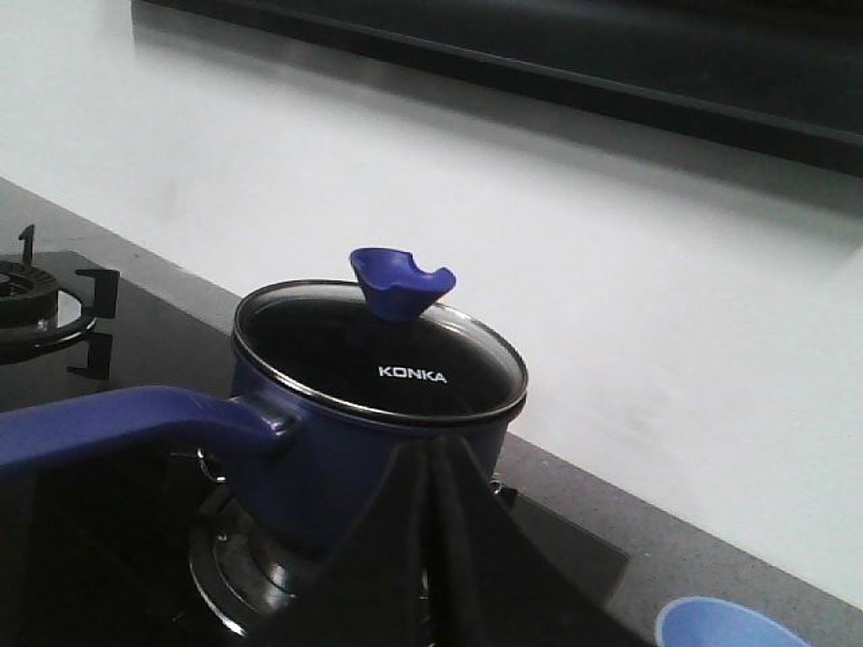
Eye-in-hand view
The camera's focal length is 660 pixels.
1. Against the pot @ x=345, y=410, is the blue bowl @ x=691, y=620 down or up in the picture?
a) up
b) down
b
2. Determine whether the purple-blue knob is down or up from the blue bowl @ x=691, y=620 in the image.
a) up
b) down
a
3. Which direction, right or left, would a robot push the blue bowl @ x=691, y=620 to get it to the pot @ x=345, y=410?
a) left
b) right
a
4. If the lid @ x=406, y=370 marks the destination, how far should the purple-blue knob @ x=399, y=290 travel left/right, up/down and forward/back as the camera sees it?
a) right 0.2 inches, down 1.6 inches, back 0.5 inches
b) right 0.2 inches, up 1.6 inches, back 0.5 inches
a
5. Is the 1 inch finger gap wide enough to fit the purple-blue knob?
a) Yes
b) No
b
